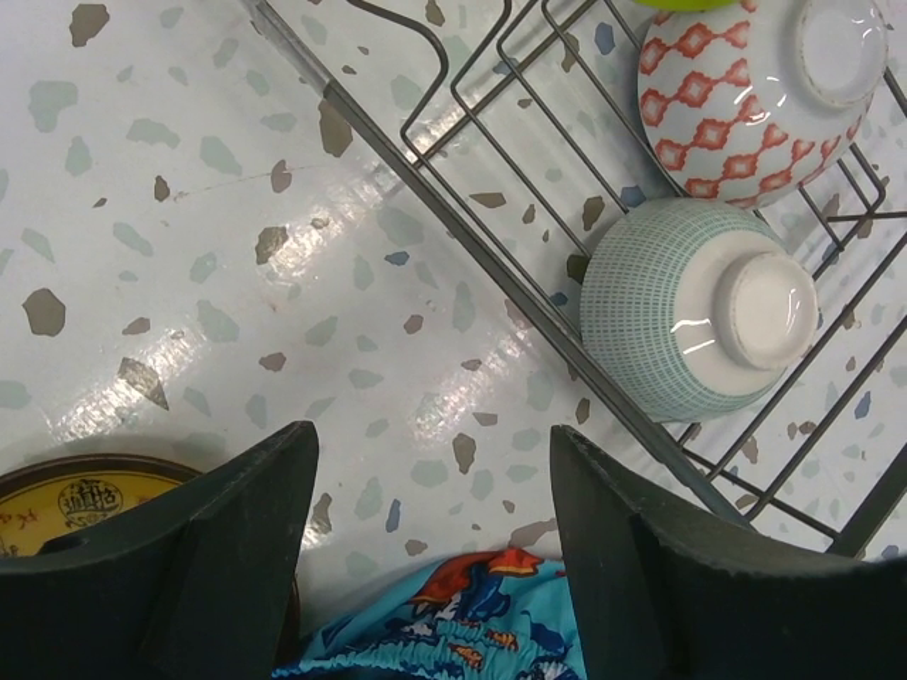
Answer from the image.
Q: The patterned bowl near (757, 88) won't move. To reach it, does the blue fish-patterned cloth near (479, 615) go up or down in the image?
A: up
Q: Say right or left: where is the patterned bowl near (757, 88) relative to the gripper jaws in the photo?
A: right
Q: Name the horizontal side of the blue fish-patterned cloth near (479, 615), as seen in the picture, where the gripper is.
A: left
